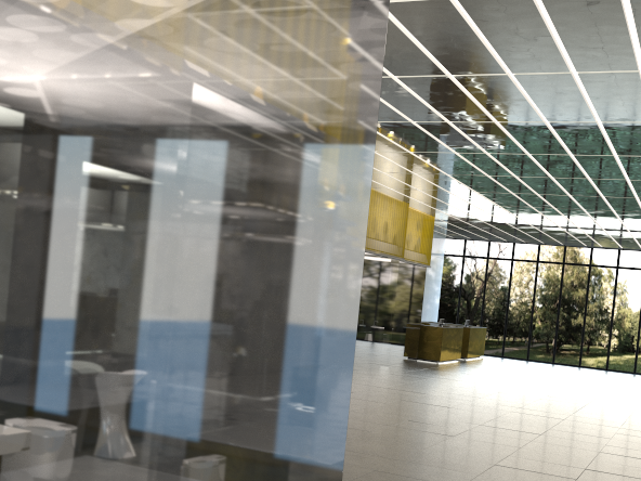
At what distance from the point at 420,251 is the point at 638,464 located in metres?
20.5

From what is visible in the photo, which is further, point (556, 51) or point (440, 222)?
point (440, 222)

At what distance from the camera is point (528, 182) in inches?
1022

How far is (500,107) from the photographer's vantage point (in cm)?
1668

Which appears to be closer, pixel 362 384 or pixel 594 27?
pixel 594 27

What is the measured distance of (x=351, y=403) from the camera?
21.2m

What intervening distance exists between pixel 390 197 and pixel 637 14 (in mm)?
20891

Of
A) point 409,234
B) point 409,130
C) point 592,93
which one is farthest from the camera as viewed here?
point 409,234

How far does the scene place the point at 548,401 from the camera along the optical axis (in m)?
27.3

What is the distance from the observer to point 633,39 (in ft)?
40.6

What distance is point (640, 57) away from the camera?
520 inches

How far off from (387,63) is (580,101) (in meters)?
3.59

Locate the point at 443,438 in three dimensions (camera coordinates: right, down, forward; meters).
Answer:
(2.25, 3.66, 17.38)

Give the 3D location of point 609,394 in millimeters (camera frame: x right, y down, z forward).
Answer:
(9425, 5152, 32094)

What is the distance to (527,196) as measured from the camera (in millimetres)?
29129

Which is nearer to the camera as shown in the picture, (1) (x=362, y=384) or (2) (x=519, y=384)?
(1) (x=362, y=384)

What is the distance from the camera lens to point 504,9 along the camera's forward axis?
11.3 metres

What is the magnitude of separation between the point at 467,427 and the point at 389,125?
6321mm

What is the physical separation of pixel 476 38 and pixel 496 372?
87.0 ft

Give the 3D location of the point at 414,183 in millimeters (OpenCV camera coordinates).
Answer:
(2743, -1635, 28179)

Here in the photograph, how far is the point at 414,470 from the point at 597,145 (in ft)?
29.4

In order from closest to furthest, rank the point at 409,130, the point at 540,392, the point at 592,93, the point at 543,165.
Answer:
the point at 592,93 → the point at 409,130 → the point at 543,165 → the point at 540,392

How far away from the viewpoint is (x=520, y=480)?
13966mm
